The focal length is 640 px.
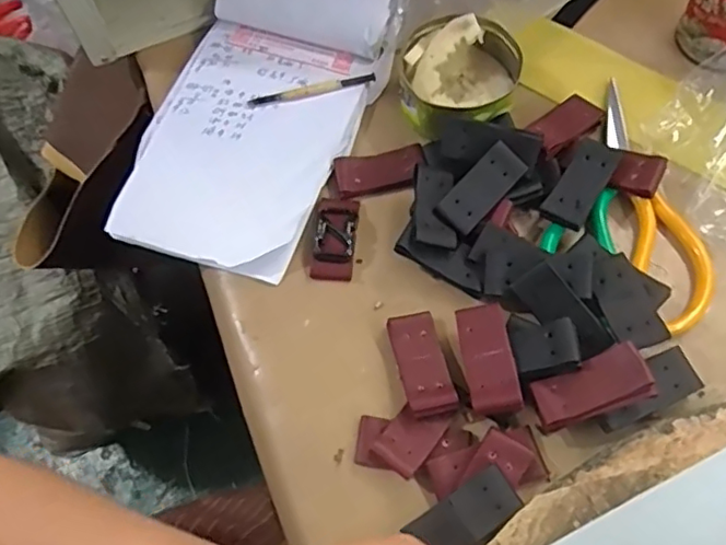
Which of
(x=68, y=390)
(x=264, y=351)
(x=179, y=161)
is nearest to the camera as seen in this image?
(x=264, y=351)

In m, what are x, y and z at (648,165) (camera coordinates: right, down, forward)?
(0.181, -0.068, 0.406)

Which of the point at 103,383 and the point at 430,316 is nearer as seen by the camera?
the point at 430,316

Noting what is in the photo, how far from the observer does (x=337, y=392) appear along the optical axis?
376 mm

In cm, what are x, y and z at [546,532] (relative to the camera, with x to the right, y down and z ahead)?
(9.3, 13.2, 32.5)

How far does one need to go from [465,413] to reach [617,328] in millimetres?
98

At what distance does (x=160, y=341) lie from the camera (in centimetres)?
83.1

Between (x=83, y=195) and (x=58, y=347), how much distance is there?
25.5 cm

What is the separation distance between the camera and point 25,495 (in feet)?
0.89

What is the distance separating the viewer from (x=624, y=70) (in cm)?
46.6

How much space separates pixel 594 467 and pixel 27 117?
757 mm

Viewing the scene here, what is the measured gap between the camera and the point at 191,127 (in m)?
0.45

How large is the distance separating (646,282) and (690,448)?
3.66 inches

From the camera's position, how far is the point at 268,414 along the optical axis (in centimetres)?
37.1

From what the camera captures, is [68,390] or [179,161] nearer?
[179,161]

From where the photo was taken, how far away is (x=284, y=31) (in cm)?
47.5

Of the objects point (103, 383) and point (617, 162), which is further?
point (103, 383)

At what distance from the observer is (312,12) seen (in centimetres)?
47.1

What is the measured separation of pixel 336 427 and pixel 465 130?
0.20m

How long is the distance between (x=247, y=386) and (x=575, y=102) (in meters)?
0.29

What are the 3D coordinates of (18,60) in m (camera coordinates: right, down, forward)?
(-0.436, -0.267, 0.809)

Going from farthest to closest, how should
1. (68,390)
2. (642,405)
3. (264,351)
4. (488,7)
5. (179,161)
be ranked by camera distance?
(68,390), (488,7), (179,161), (264,351), (642,405)

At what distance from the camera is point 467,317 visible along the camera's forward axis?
1.219 ft
